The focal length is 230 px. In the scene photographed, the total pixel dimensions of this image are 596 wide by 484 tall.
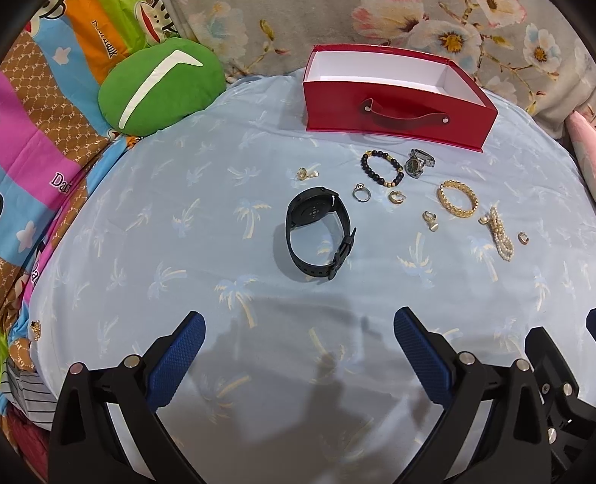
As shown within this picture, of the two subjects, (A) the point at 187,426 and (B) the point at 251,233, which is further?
(B) the point at 251,233

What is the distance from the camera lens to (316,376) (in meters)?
0.155

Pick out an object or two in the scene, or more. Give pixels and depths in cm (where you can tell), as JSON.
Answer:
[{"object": "gold bangle", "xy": [457, 199]}, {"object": "open red box", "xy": [396, 107], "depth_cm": 28.6}, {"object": "silver watch", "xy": [419, 164], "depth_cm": 25.7}, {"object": "colourful quilt", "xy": [36, 122]}, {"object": "green round cushion", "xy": [159, 86], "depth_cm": 41.2}, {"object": "pearl strand", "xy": [498, 234]}]

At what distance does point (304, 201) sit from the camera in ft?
0.672

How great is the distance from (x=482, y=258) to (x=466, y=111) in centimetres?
23.7

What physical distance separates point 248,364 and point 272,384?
25mm

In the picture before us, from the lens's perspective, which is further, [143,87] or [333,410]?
[143,87]

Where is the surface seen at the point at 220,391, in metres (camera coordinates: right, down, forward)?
(-0.062, 0.119, 0.151)

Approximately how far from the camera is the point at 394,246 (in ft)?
0.698

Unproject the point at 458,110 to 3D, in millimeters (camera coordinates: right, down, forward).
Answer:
(247, -202, 253)

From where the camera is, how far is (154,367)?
0.061 metres

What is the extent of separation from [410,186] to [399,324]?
208 mm

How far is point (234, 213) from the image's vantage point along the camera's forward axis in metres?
0.259

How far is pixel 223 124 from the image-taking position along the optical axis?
16.05 inches

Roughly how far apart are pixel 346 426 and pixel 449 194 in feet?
0.906

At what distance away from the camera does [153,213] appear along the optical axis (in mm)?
280

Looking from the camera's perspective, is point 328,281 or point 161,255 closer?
point 328,281

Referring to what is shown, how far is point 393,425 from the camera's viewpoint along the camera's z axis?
123 millimetres
